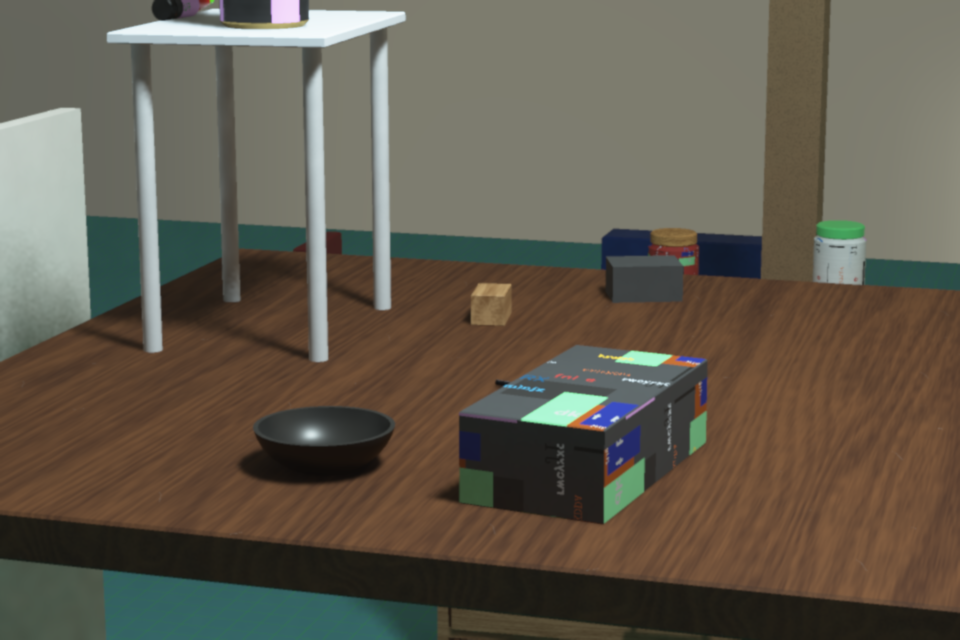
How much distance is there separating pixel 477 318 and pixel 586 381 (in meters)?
0.388

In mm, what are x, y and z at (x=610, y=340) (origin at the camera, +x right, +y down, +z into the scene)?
(101, 16, 1552)

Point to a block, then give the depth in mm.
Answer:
[491, 304], 1596 mm

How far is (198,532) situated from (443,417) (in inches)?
10.34

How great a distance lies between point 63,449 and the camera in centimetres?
127.6

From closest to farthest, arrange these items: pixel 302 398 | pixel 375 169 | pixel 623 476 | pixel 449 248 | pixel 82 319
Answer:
pixel 623 476 < pixel 302 398 < pixel 375 169 < pixel 82 319 < pixel 449 248

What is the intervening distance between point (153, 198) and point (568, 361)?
0.393 m

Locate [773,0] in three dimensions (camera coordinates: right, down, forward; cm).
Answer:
(42.9, -46.7, 294.2)

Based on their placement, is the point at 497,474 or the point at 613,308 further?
the point at 613,308

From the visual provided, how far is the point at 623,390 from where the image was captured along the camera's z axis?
1.199 meters

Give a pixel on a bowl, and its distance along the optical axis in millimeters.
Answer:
[324, 432], 1270 millimeters

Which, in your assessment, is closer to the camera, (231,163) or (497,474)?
(497,474)

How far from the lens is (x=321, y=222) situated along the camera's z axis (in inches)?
57.79

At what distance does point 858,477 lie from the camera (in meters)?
1.216

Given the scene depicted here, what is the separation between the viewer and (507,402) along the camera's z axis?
1174mm

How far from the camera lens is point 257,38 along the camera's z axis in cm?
142.9

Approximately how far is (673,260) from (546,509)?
587 mm

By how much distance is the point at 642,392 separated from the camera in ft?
3.920

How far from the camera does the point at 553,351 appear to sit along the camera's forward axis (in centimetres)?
151.9
